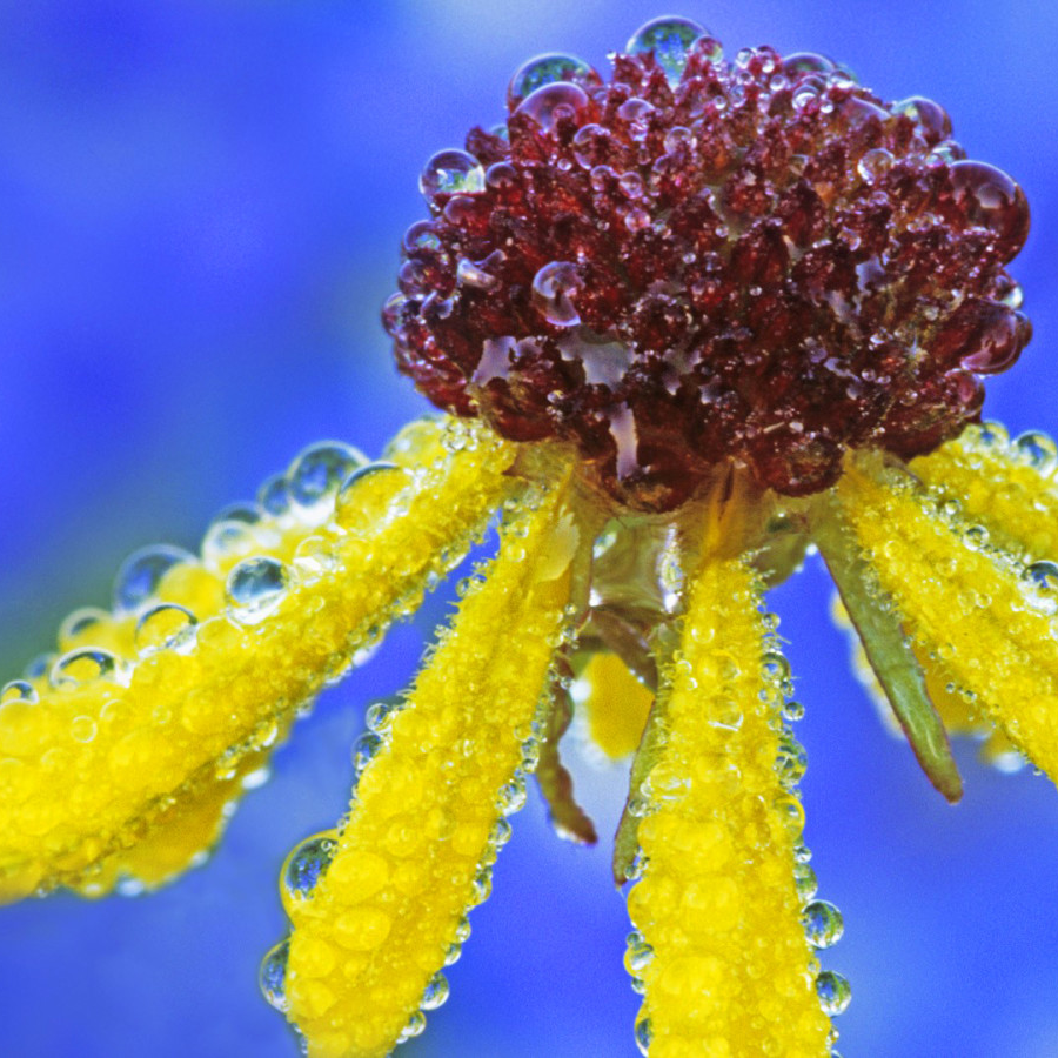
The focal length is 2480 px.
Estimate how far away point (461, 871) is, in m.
0.050
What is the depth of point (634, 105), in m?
0.054
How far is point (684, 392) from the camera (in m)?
0.053
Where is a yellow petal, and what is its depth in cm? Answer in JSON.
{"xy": [200, 675], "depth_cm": 5.1}
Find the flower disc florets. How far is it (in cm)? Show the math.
Location: (712, 268)
Edge pixels: (402, 268), (1011, 279)
Size in the image = √((1011 − 402)² + (279 − 268)²) = 609 px
Real size ≈ 1.3 cm
Distance = focal length × real size / size in the image = 2480 × 1.3 / 609 = 5.3 cm
